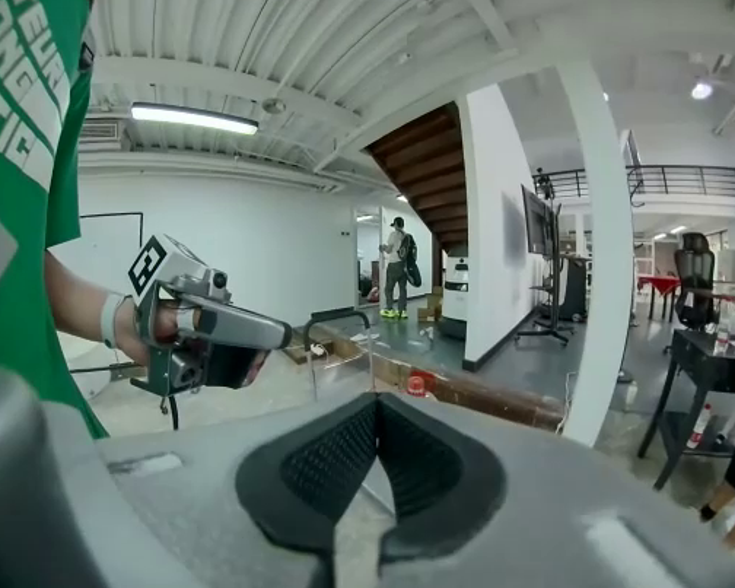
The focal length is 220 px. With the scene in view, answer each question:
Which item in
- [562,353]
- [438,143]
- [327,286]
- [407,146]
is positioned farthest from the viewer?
[327,286]

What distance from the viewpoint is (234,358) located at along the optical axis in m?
0.20

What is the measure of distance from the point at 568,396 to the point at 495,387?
0.52 m

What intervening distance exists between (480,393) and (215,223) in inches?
137.67

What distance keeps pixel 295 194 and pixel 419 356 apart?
301.1 centimetres

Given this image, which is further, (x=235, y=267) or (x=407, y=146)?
(x=235, y=267)

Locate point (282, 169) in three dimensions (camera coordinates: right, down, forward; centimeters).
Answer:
(-119.9, -170.6, 271.4)

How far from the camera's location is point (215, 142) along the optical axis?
2.22 meters

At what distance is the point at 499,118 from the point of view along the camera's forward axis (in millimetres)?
1903

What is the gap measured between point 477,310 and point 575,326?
2257 millimetres

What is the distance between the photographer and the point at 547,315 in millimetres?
2932

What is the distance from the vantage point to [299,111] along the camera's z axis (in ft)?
5.45

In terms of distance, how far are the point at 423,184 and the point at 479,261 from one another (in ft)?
5.80

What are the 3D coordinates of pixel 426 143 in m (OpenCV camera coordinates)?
(0.668, -1.727, 2.174)

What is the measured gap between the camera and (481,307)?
5.304ft

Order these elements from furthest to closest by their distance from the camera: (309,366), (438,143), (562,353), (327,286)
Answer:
(327,286) → (438,143) → (562,353) → (309,366)

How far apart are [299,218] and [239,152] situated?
4.413ft

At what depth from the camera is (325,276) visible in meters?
3.80

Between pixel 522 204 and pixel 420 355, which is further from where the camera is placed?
pixel 522 204

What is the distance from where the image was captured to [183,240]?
7.663 feet

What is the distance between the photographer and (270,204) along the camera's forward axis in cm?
305.1

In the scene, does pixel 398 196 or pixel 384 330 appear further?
pixel 398 196

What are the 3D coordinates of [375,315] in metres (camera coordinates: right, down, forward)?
(0.133, 0.369, 3.687)
